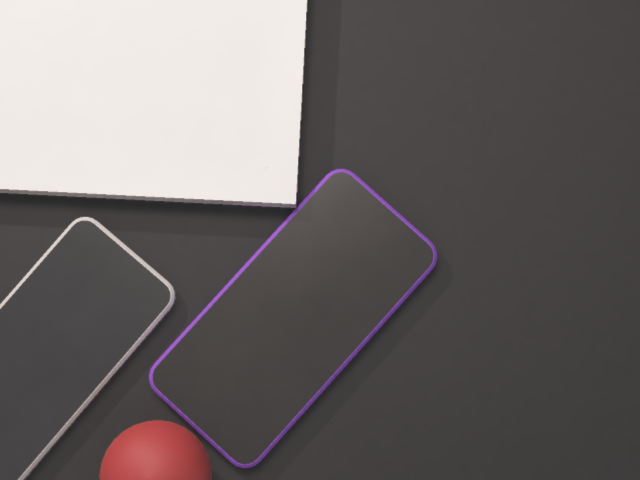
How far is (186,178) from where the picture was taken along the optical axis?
0.650m

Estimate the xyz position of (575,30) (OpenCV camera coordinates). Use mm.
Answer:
(142, -117, 662)

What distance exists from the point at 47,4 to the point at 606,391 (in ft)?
1.223

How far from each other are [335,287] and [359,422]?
7.4 centimetres

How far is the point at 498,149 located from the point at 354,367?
0.471ft

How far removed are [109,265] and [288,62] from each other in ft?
0.487

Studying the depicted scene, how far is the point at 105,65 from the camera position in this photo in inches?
25.89

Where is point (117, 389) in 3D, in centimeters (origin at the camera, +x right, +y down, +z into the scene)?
(-10.9, 8.0, 64.0)

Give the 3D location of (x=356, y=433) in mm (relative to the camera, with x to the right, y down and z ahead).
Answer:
(20, 104, 637)

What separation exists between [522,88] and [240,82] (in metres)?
0.156

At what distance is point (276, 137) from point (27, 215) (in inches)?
5.63

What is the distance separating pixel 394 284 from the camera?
0.638m

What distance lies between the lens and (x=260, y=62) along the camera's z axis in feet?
2.157

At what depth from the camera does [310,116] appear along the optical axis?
0.657 meters

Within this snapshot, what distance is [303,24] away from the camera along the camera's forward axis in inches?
25.48

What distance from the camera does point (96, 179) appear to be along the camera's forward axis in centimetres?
65.0

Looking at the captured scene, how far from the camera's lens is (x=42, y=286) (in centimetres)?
63.9

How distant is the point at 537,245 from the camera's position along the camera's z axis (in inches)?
25.53
